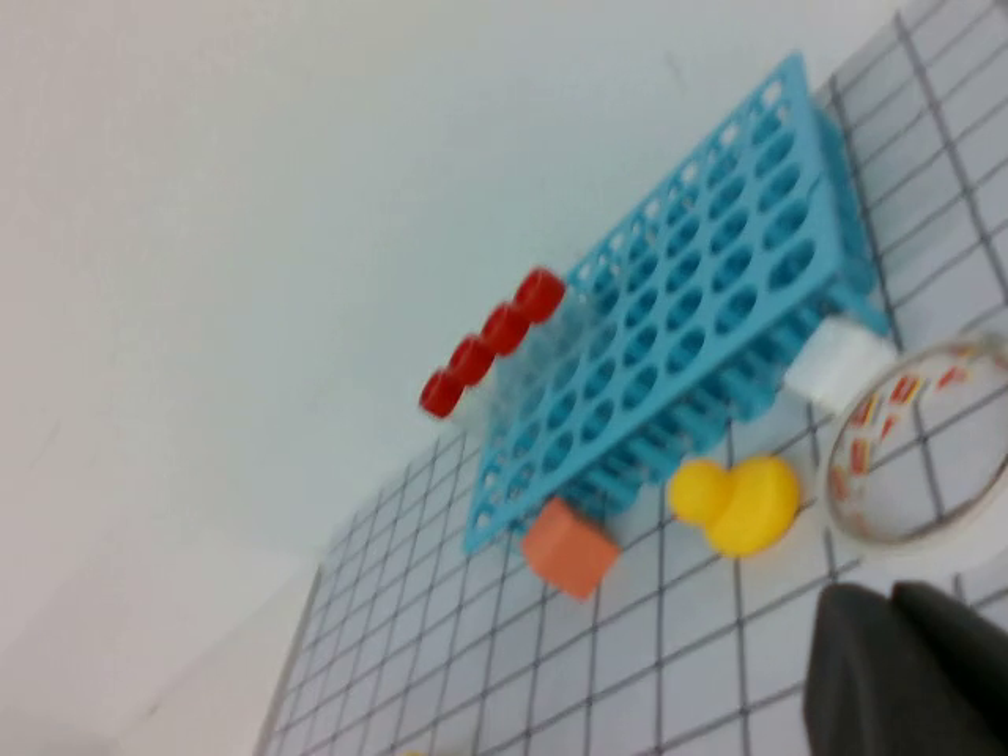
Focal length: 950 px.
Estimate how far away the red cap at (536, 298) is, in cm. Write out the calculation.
Real size ≈ 2.9 cm
Edge pixels: (525, 315), (554, 274)
Apparent size = √((554 − 525)² + (315 − 274)²) = 50 px
Depth = focal length × real size / apparent size = 950 × 2.9 / 50 = 55.1 cm
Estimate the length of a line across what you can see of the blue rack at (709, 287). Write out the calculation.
Real size ≈ 28.8 cm
Edge pixels: (470, 551), (850, 180)
Apparent size = √((850 − 470)² + (551 − 180)²) = 531 px
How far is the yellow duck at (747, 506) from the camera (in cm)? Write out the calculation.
Real size ≈ 5.2 cm
Edge pixels: (673, 510), (798, 504)
Apparent size = √((798 − 673)² + (510 − 504)²) = 125 px
Depth = focal length × real size / apparent size = 950 × 5.2 / 125 = 39.5 cm
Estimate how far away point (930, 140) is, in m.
0.468
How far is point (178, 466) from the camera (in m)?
0.897
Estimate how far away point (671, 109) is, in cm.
61.2
